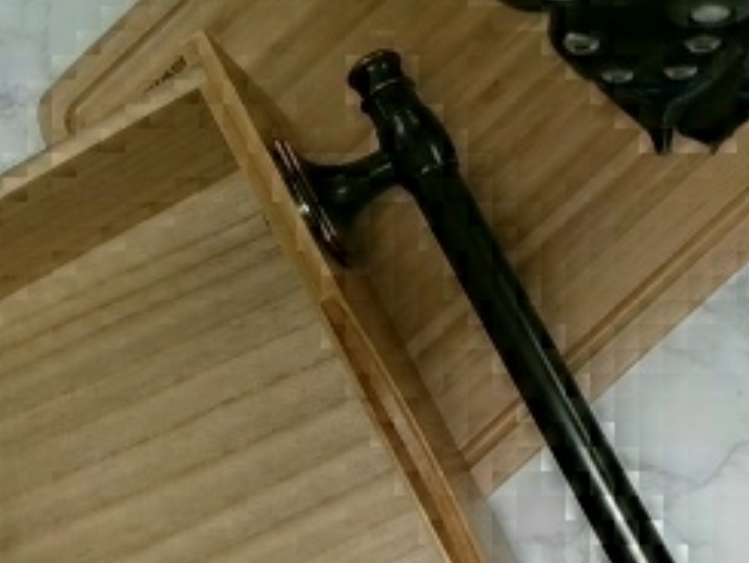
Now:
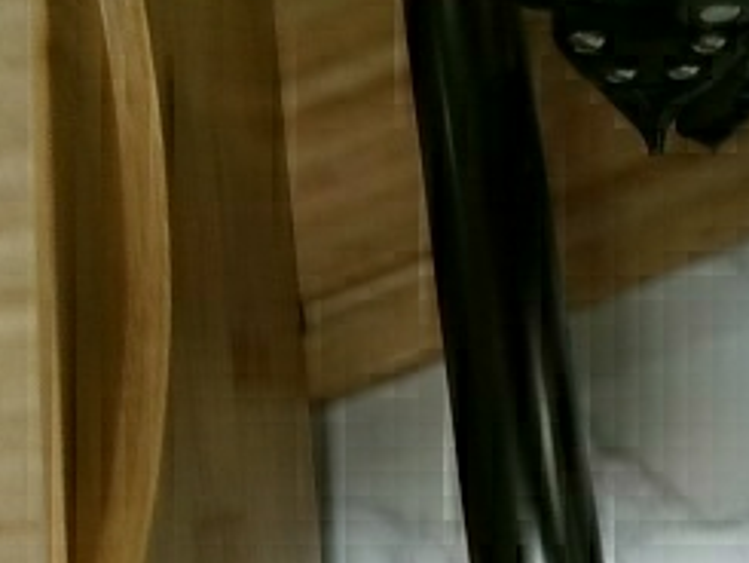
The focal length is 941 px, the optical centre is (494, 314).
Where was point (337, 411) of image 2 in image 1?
[493, 498]
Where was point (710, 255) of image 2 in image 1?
[650, 350]
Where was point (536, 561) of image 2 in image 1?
[632, 543]
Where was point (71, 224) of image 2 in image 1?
[413, 487]
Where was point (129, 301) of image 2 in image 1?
[438, 505]
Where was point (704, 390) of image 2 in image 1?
[672, 419]
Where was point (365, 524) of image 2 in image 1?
[529, 549]
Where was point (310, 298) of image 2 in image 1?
[461, 449]
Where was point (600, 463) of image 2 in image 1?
[634, 475]
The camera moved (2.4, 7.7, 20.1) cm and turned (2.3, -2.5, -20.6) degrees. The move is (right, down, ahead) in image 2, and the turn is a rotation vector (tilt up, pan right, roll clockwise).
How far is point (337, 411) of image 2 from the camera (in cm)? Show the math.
Match in image 1: (493, 498)
Lens distortion: small
With the camera's turn undone = (493, 498) rotated by (-2.3, 2.5, 20.6) degrees = (461, 532)
Shift in x = 461 - 337 = 124 px
Pixels from centre = 461 - 494 = -33 px
Depth = (focal length * move right - pixels from centre * move ahead) / shift = (941 * 2.4 - (-33) * 20.1) / 124 = (2258.4 - (-663.3)) / 124 = 2921.7 / 124 = 23.6 cm
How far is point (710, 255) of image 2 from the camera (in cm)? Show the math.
Match in image 1: (650, 350)
Lens distortion: small
With the camera's turn undone = (650, 350) rotated by (-2.3, 2.5, 20.6) degrees = (663, 448)
Shift in y = 448 - 255 = 193 px
Pixels from centre = 448 - 314 = 134 px
Depth = (focal length * move down - pixels from centre * move ahead) / shift = (941 * 7.7 - 134 * 20.1) / 193 = (7245.7 - 2693.4) / 193 = 4552.3 / 193 = 23.6 cm
